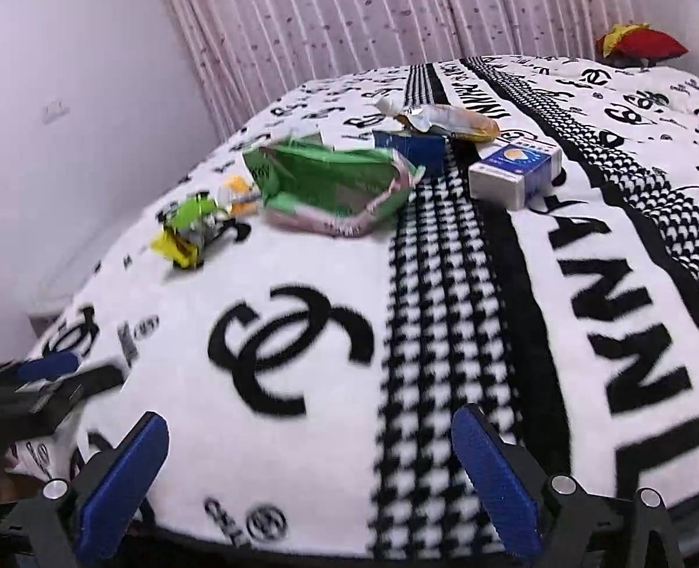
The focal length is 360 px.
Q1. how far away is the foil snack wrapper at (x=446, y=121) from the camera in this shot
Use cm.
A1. ~36.0cm

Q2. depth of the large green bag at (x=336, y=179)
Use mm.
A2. ~319mm

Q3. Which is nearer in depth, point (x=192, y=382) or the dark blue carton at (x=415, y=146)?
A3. point (x=192, y=382)

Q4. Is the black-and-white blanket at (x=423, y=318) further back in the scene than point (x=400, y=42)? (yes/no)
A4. no

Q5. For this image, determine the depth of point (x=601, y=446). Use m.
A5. ~0.138m

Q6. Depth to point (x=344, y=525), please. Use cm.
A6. ~15.8cm

